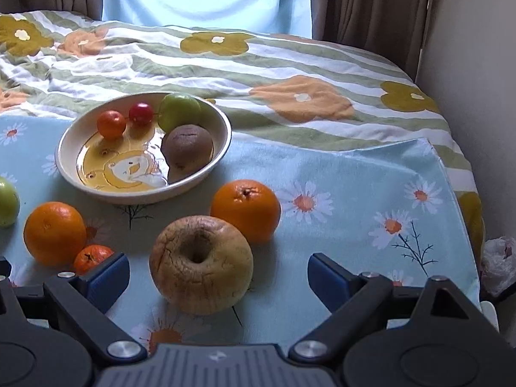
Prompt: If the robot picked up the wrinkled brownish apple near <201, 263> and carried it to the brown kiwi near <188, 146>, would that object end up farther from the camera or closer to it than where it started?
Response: farther

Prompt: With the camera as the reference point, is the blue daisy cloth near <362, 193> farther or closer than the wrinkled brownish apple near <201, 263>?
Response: farther

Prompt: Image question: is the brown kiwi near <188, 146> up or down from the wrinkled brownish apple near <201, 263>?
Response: up

